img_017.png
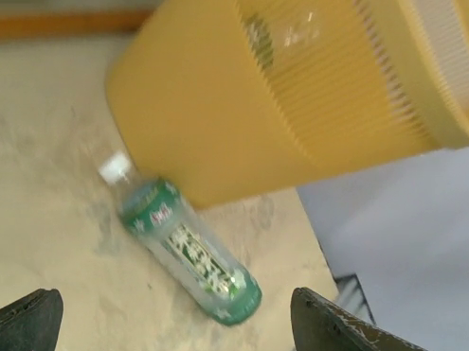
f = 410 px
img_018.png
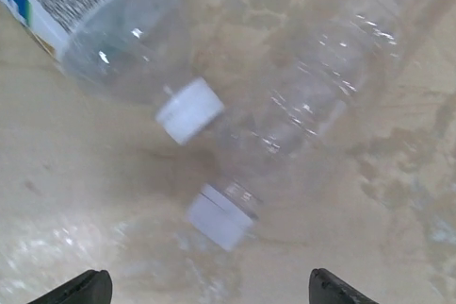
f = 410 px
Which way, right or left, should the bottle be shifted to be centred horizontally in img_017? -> right
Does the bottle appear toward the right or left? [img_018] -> right
